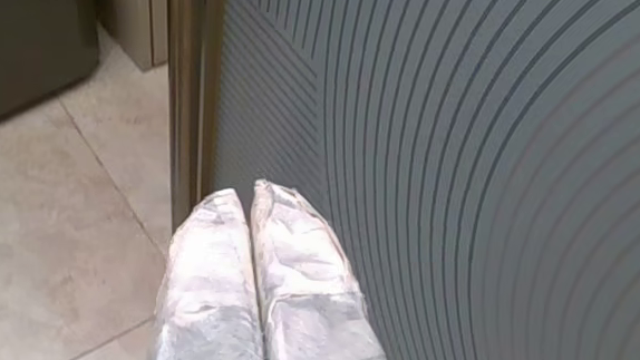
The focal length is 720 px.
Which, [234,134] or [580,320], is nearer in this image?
[580,320]

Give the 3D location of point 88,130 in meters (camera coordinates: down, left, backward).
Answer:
(-0.070, 0.327, -0.989)

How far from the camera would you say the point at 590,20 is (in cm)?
33.4

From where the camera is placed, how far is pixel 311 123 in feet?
1.837

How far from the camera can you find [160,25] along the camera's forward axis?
1009 mm

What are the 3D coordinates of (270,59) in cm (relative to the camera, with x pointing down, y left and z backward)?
(-9.3, 4.1, -57.4)

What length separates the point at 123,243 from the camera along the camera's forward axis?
0.890m

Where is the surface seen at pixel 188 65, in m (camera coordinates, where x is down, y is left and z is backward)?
(-0.101, 0.117, -0.636)

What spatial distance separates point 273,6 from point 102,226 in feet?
1.554

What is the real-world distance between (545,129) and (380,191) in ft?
0.511

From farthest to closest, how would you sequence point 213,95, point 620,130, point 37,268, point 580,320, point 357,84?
point 37,268, point 213,95, point 357,84, point 580,320, point 620,130

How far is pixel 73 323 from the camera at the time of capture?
0.815m

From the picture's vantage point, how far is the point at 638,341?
38.0 cm

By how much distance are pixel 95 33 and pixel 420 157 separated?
2.272 feet

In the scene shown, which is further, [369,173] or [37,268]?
[37,268]

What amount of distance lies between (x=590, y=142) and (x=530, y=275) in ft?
0.324

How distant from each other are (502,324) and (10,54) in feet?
2.359

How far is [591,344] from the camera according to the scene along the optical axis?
1.340ft

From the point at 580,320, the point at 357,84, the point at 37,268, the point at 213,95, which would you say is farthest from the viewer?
the point at 37,268

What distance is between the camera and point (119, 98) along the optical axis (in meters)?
1.031

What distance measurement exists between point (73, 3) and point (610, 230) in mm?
764

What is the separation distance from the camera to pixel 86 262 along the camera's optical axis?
86.5 cm

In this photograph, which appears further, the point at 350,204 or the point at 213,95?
the point at 213,95
